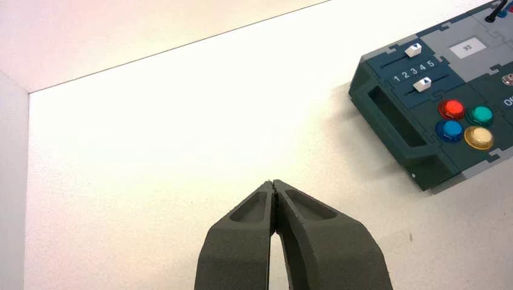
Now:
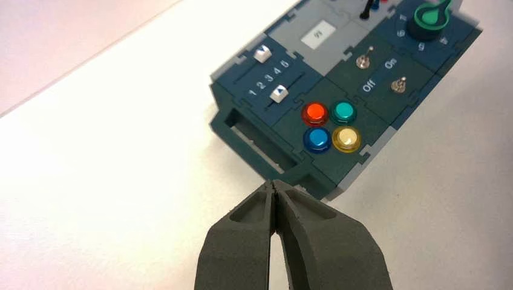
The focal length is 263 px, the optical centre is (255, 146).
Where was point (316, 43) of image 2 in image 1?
[464, 54]
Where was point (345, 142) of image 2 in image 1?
[477, 139]
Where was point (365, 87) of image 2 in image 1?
[506, 101]
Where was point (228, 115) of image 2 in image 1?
[371, 90]
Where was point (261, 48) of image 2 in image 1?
[415, 45]
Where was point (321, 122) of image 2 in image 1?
[457, 117]
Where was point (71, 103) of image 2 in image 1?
[224, 53]
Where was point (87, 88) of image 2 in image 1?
[239, 46]
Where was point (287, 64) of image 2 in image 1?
[432, 65]
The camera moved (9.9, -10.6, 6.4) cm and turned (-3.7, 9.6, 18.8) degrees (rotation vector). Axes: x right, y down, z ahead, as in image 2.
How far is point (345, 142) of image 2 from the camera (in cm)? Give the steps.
In image 1: (477, 139)
Lens distortion: small
Without the rotation = (477, 139) rotated by (3.7, -9.6, -18.8) degrees = (398, 66)
Disparity in y = 66 - 142 = -76 px
Pixels from centre = 66 - 146 = -80 px
Depth = (focal length · move down - pixels from centre · move ahead) / disparity = (263 · (-10.6) - (-80) · 6.4) / (-76) = (-2787.8 - (-512)) / (-76) = -2275.8 / (-76) = 29.9 cm
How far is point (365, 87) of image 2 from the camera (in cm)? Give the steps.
In image 1: (506, 101)
Lens distortion: small
Without the rotation = (506, 101) rotated by (3.7, -9.6, -18.8) degrees = (411, 26)
Disparity in y = 26 - 87 = -61 px
Pixels from centre = 26 - 146 = -120 px
Depth = (focal length · move down - pixels from centre · move ahead) / disparity = (263 · (-10.6) - (-120) · 6.4) / (-61) = (-2787.8 - (-768)) / (-61) = -2019.8 / (-61) = 33.1 cm
